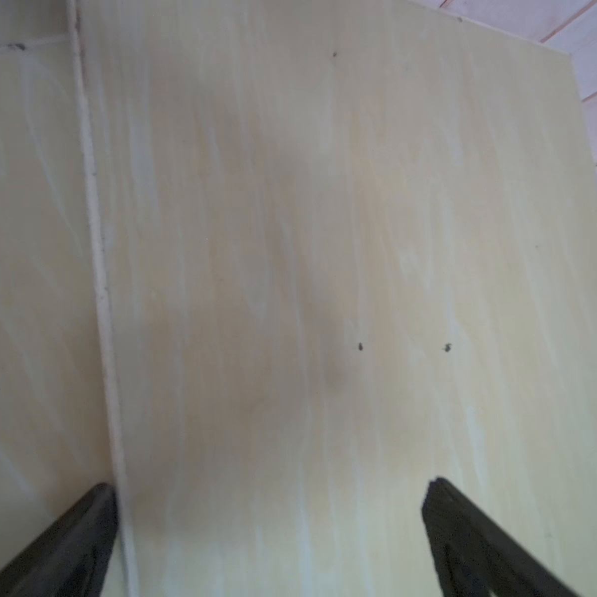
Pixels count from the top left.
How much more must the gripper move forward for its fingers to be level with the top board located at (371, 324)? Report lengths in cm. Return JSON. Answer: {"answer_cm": 6.1}
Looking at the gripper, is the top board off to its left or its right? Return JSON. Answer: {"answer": "right"}
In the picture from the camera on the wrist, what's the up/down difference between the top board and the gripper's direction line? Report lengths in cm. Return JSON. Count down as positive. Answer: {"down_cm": -1.7}
